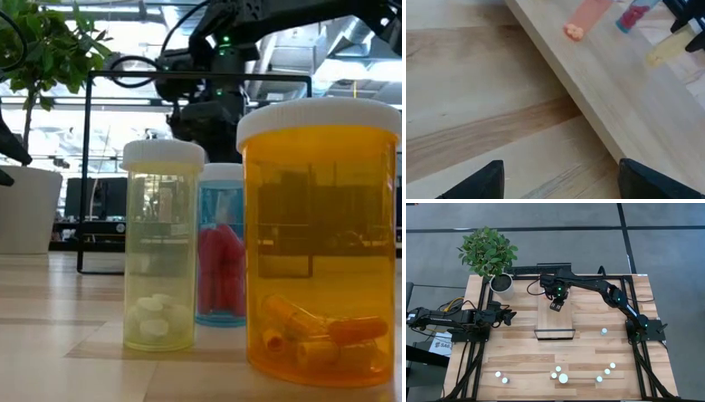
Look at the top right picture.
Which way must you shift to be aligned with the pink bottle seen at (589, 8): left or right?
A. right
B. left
A
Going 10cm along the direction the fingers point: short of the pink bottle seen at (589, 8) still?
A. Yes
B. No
A
